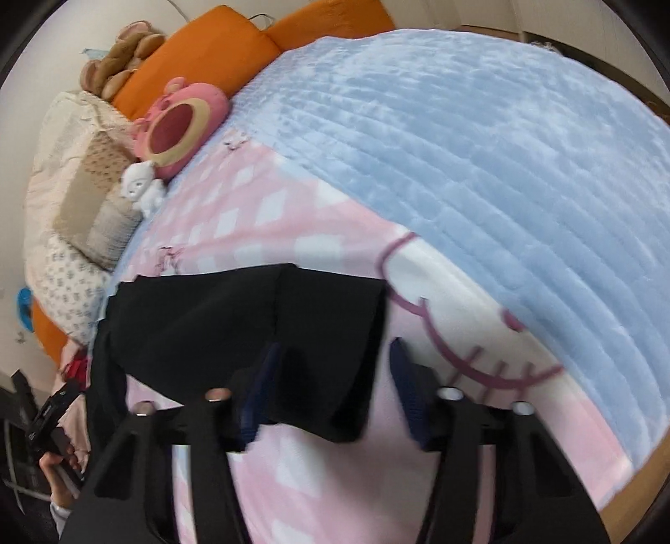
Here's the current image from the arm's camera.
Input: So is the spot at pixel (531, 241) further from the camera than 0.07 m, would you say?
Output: Yes
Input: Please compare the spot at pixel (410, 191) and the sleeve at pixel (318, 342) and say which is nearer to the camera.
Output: The sleeve at pixel (318, 342) is the nearer one.
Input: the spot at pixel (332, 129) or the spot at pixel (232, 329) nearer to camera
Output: It looks like the spot at pixel (232, 329) is nearer.
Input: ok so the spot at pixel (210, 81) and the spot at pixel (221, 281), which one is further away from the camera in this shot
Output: The spot at pixel (210, 81) is more distant.
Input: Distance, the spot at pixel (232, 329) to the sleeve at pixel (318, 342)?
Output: Close to 0.064 m.
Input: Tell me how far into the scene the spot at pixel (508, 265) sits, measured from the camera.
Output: The spot at pixel (508, 265) sits about 0.106 m away.
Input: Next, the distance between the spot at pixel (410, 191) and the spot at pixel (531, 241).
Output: Looks like 0.080 m.
